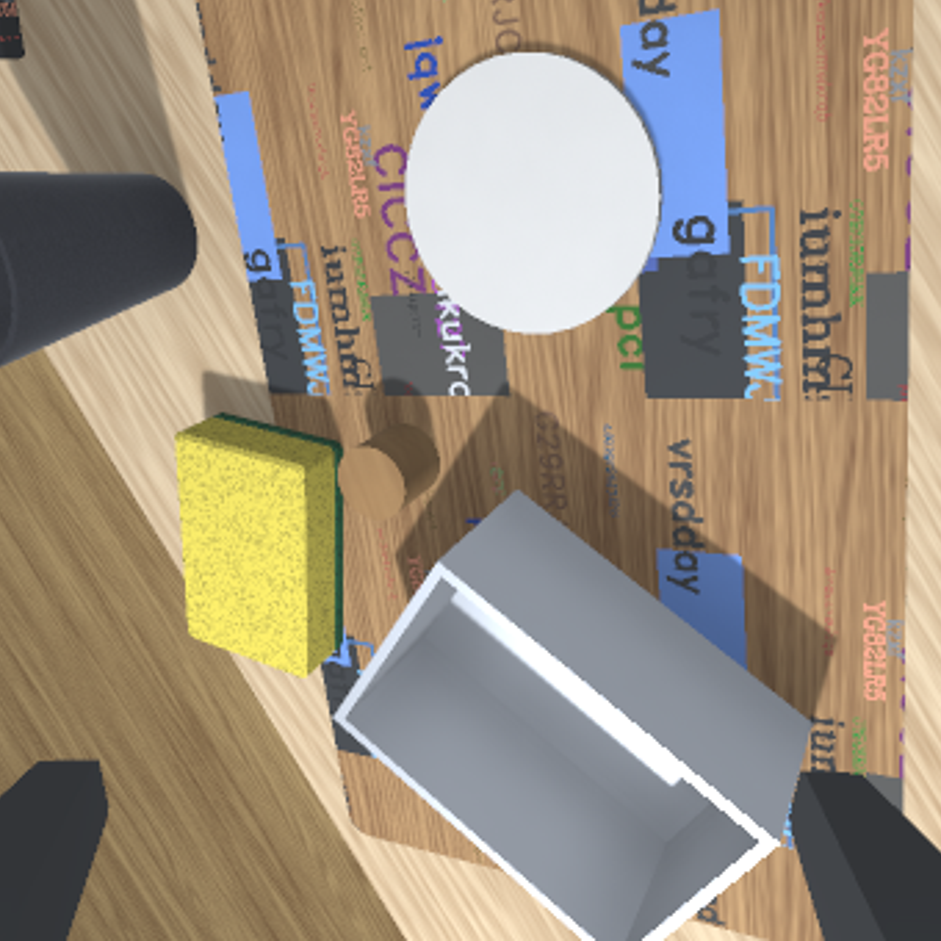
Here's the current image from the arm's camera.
What is the Euclidean distance from the gripper fingertips to the coaster at pixel x=532, y=192? -> Distance from the fingertips to the coaster at pixel x=532, y=192: 27.0 cm.
How far apart sideways are the gripper tips and the bin at pixel x=560, y=751, and in what direction? -> The left/right displacement of the bin at pixel x=560, y=751 relative to the tool tip is 4.6 cm right.
Measure how far the cylinder at pixel x=388, y=471 is from the gripper's fingertips. -> Measured from the fingertips, the cylinder at pixel x=388, y=471 is 27.6 cm away.
My fingers vs the sponge at pixel x=261, y=541: how far apart, left to right? -> The side offset from the fingertips to the sponge at pixel x=261, y=541 works out to 8.3 cm left.
Give the two-axis move, ignoring depth, that centers the gripper on the spot at pixel x=596, y=125. -> Aiming the tool tip at the spot at pixel x=596, y=125 without moving forward requires 4.6 cm right and 2.3 cm up.
Figure out whether the cup at pixel x=48, y=247 lies left or right of the hand. -> The side of the gripper that the cup at pixel x=48, y=247 is on is the left.
In which direction and by how much should the end effector translate sideways to align with the spot at pixel x=488, y=405? -> Compared with the fingertips, the spot at pixel x=488, y=405 sits off to the side by 1.3 cm right.
Distance the end effector must still advance to draw even with the sponge at pixel x=261, y=541? -> Along the tool axis, the sponge at pixel x=261, y=541 sits beyond the tool tip by 27.4 cm.
